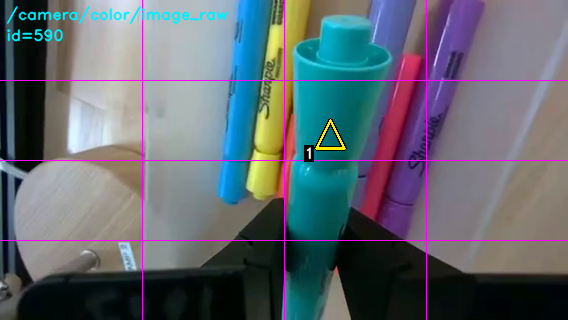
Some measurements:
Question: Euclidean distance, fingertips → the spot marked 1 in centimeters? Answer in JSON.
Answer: {"estimate_cm": 5.2}

